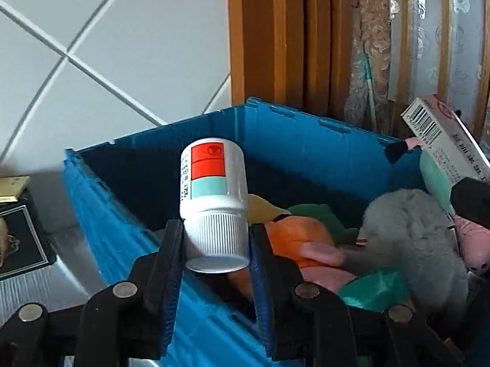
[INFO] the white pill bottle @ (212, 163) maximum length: 5cm
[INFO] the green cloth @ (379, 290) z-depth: 18cm
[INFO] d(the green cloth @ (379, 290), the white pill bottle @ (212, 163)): 17cm
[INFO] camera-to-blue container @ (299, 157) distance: 57cm
